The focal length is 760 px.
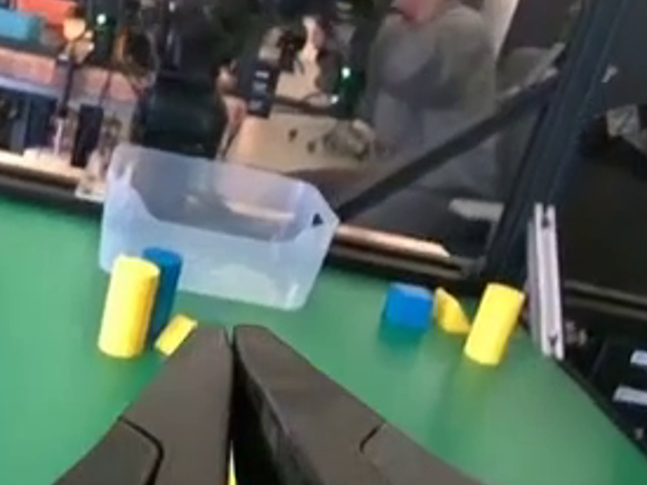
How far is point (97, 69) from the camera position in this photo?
1.670 m

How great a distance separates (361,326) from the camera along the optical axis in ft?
2.203

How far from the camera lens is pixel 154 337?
53.4 cm

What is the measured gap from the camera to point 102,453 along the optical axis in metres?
0.065

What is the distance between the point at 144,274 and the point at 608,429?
0.366 m

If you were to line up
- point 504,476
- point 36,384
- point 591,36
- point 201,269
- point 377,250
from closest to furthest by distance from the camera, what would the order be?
point 36,384 → point 504,476 → point 201,269 → point 591,36 → point 377,250

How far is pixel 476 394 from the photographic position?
2.007 feet

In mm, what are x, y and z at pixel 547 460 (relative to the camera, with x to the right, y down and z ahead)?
(142, 144, 544)

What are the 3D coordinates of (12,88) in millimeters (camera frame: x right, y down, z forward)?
(-708, -354, 1641)

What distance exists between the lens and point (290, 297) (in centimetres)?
64.0

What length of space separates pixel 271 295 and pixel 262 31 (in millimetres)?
213

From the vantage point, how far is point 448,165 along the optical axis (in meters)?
0.865

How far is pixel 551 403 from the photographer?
63.4cm

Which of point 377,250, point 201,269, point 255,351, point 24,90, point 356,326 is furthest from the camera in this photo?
point 24,90

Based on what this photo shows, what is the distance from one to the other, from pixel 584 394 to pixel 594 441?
84 mm

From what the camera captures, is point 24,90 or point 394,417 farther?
point 24,90

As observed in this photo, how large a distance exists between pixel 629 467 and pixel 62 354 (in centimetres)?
39.4

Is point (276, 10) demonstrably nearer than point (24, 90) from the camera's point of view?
Yes

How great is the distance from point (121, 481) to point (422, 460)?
27mm

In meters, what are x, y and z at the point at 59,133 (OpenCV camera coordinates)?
(-0.618, -0.257, 1.709)

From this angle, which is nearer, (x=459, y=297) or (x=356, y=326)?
(x=356, y=326)

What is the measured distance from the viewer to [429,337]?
692 millimetres

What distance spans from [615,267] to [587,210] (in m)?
0.290
